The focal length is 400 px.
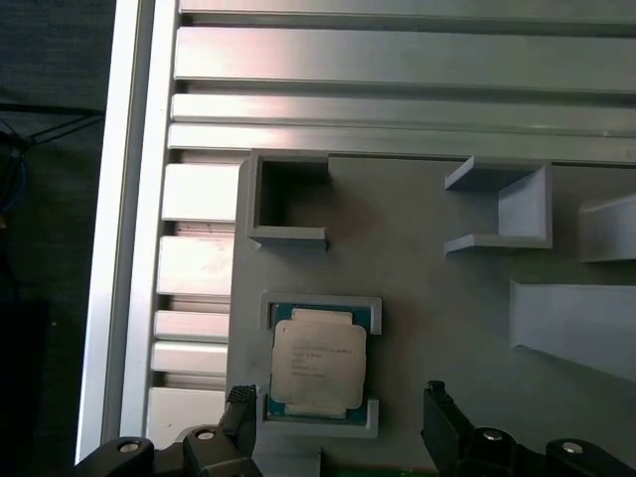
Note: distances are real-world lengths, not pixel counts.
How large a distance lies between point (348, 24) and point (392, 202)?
107 mm

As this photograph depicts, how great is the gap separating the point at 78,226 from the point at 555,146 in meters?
1.176

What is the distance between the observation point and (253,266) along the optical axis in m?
0.203

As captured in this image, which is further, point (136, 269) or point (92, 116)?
point (92, 116)

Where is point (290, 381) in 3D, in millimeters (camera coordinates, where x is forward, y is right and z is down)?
(182, -12, 64)

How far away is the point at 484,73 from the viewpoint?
21.5 centimetres

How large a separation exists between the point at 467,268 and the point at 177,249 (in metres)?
0.152

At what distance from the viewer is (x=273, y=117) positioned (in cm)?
21.7

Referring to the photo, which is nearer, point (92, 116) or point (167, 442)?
point (167, 442)

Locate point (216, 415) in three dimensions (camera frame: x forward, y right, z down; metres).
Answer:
(0.203, -0.052, 0.090)

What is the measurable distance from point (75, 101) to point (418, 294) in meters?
1.275

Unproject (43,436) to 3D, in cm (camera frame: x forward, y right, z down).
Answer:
(102.7, -71.8, 51.1)

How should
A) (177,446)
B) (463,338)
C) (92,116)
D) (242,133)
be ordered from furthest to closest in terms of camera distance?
1. (92,116)
2. (242,133)
3. (463,338)
4. (177,446)

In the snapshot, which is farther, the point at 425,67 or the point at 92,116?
the point at 92,116

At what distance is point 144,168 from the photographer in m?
0.216

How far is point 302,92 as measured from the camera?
0.219m

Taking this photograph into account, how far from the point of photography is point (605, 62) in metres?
0.213

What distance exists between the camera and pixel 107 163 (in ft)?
0.710

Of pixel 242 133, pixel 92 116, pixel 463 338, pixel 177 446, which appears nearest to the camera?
pixel 177 446

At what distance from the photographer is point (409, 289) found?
199 mm

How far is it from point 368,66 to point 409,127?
42 mm

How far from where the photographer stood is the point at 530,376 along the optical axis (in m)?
0.194

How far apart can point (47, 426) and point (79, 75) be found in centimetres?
98.2
